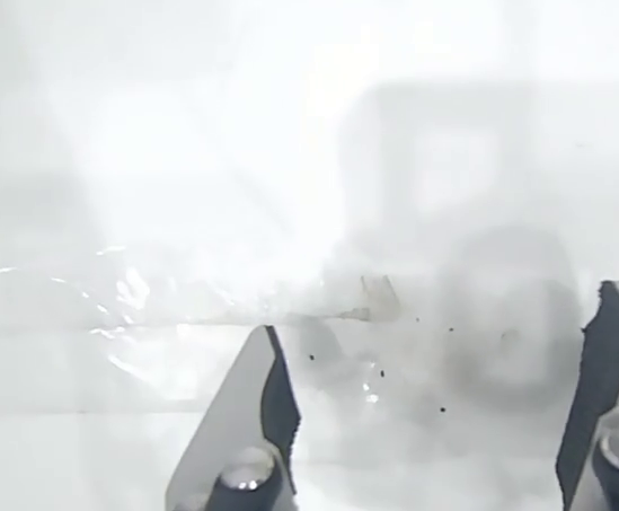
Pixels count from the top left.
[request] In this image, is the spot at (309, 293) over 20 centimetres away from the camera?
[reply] No.
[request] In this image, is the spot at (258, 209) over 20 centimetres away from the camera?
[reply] No.
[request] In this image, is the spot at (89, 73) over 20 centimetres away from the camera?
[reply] No.
